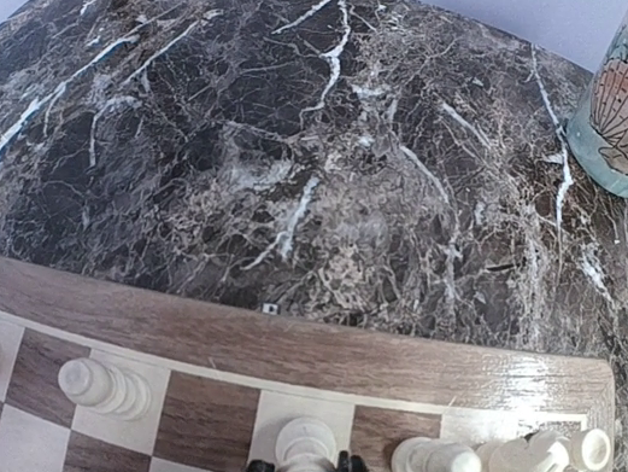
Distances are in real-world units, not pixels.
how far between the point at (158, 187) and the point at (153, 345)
About 95 millimeters
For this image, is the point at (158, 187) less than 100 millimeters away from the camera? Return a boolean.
False
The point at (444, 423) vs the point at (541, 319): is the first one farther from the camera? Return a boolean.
False
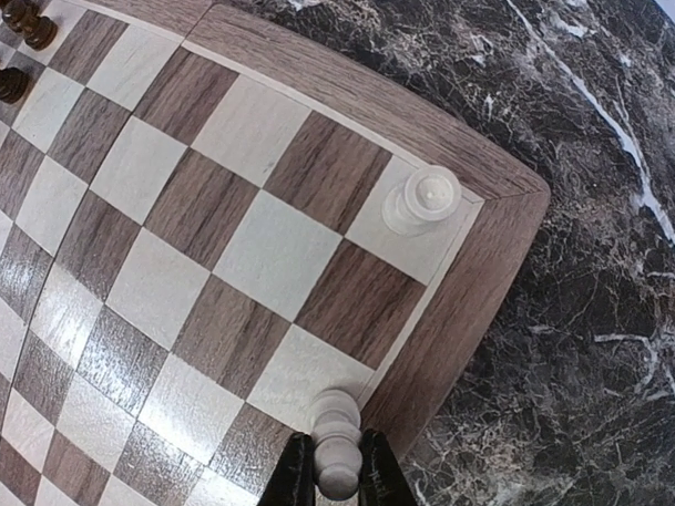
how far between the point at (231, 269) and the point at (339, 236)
About 35 millimeters
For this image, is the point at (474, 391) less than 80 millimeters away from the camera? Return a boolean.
False
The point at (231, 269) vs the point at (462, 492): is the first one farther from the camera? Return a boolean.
False
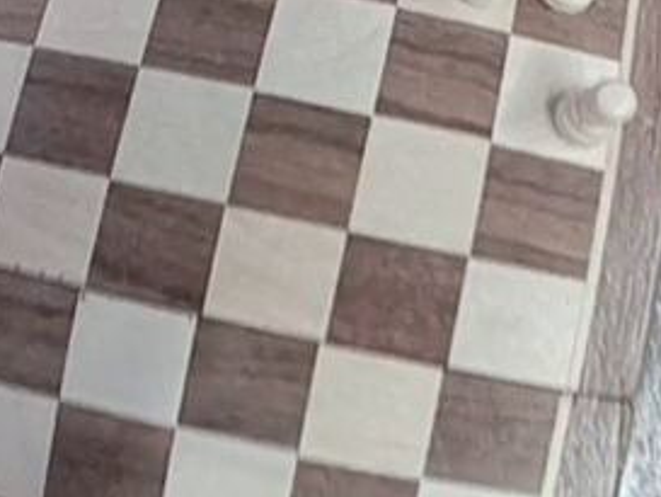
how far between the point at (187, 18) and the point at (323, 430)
About 110 millimeters
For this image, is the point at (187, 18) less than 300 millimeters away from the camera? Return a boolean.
True
